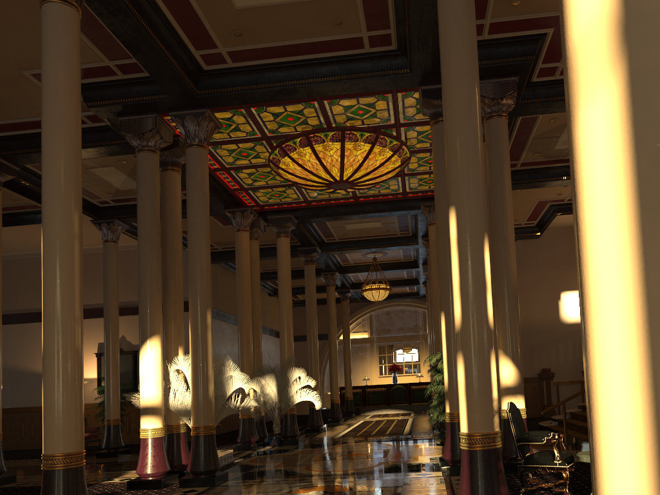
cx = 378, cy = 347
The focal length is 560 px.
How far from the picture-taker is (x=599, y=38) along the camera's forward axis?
0.98 meters

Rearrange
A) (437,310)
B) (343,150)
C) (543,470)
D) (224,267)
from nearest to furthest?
1. (543,470)
2. (343,150)
3. (437,310)
4. (224,267)

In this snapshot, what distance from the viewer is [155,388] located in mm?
8775

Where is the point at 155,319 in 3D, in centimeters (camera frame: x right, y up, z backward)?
(-346, 44, -886)

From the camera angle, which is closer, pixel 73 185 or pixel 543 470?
pixel 73 185

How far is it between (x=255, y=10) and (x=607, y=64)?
746 centimetres

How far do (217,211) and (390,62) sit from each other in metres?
7.07

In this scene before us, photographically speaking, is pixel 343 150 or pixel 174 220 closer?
pixel 174 220

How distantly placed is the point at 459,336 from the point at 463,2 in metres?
3.07

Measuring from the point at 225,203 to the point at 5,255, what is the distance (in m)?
9.60

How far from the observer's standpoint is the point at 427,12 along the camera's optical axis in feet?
22.5

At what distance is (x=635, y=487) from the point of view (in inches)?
36.4

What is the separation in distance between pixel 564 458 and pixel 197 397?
5.42 m

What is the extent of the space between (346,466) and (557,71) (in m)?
7.31

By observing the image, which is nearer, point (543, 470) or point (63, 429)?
point (63, 429)

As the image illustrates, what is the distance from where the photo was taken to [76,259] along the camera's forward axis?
5459mm

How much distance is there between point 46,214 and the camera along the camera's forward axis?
17.6ft

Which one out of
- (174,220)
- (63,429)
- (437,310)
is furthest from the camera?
(437,310)

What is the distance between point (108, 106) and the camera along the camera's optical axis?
8.61 metres

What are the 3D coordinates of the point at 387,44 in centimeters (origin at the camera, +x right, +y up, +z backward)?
(12, 430, -795)

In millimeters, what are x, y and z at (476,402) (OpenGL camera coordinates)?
(904, -483, -4902)

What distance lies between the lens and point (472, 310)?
4954 mm

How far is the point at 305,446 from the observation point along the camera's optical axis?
535 inches
